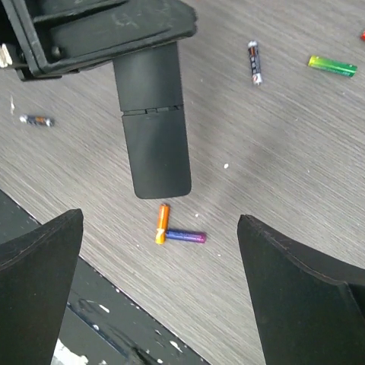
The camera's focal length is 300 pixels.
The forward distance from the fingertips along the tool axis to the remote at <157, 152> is 2 inches.
